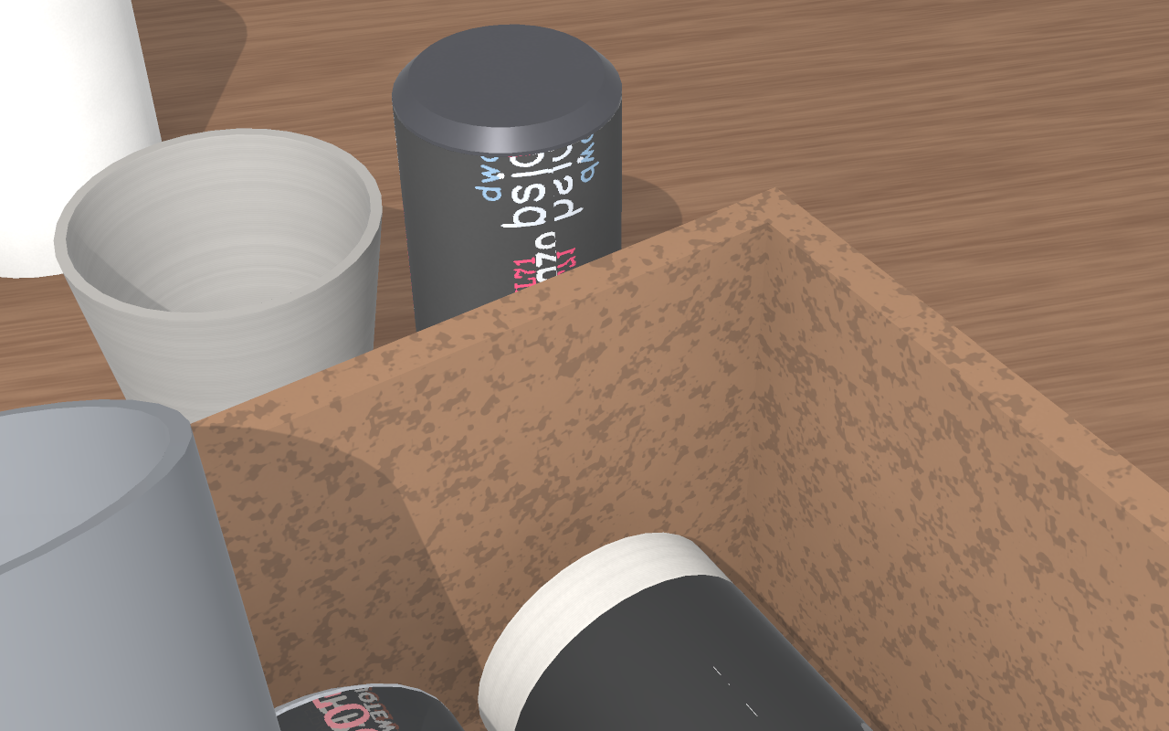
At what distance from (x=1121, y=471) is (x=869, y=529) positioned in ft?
0.258

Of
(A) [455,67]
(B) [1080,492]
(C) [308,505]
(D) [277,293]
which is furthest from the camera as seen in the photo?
(D) [277,293]

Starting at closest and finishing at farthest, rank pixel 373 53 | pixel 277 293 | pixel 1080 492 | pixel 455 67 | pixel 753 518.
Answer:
1. pixel 1080 492
2. pixel 455 67
3. pixel 753 518
4. pixel 277 293
5. pixel 373 53

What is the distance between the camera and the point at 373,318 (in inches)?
17.12

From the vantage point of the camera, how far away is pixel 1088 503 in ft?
0.961

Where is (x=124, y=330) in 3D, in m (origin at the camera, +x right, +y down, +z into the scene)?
(-0.112, -0.009, 0.393)

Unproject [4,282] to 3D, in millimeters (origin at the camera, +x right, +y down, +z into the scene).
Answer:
(-191, -27, 532)

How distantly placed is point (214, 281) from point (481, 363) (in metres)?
0.166

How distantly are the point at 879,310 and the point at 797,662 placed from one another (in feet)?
0.247

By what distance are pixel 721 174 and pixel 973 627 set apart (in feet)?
0.873

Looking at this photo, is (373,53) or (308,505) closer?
(308,505)

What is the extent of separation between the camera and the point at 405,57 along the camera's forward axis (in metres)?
0.637

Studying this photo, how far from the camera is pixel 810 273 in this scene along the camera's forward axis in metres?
0.343

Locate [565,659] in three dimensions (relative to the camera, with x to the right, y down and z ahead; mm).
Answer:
(-4, 61, 336)

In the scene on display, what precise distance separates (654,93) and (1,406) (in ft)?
0.870

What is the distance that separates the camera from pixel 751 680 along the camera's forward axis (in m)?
0.325

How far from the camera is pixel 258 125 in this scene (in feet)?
1.972

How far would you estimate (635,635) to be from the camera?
334mm

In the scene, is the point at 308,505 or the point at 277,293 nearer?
the point at 308,505

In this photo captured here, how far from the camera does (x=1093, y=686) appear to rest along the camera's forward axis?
31.2cm

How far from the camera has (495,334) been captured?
0.323m

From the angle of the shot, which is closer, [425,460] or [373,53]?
[425,460]

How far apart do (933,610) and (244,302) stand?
0.736ft
